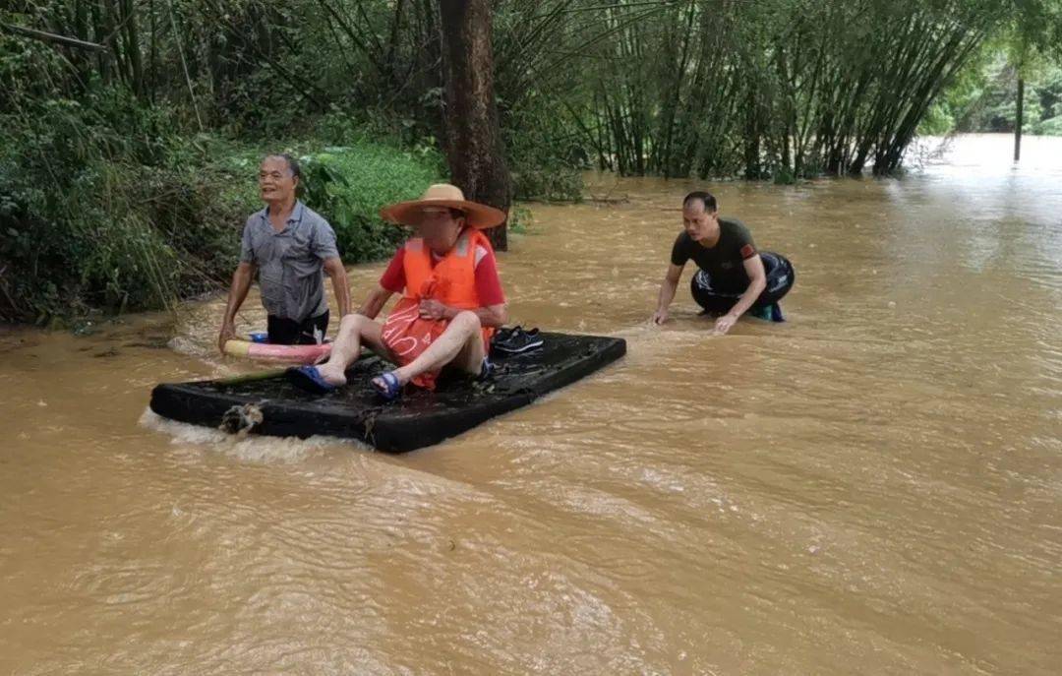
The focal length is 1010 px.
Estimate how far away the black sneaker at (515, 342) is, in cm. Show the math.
Edge pixels: (491, 346), (544, 339)
Physical span parallel to the image plane: about 29.7 cm
Span in pixels = sqrt((544 - 491)^2 + (346 - 339)^2) = 53 px
Depth = focal length * physical span / span in pixels = 1010 * 29.7 / 53 = 566.0 cm
